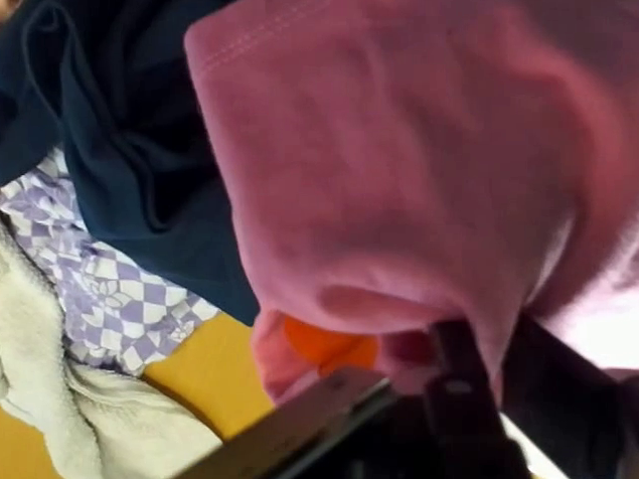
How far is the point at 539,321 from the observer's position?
0.17 meters

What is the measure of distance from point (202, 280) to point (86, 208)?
0.314 feet

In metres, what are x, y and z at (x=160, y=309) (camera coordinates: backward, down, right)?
(-0.490, 0.046, -0.104)

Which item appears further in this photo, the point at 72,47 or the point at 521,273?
the point at 72,47

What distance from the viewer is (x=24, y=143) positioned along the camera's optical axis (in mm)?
391

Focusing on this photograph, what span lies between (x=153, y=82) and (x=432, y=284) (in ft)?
0.76

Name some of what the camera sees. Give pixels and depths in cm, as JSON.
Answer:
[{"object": "pink cloth", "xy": [466, 111], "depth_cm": 16.2}]

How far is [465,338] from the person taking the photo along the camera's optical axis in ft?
0.45

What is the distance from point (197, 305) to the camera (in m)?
0.51

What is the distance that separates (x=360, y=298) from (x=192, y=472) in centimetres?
6.0

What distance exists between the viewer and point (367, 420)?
0.384 ft

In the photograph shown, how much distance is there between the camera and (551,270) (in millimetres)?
161

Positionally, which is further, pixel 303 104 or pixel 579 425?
pixel 303 104

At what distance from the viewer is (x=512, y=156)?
6.23 inches

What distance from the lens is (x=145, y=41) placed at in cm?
33.5

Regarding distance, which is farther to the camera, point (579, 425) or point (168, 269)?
point (168, 269)

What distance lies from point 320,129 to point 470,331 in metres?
0.06

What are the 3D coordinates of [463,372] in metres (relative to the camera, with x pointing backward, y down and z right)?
(-0.122, 0.022, 0.024)
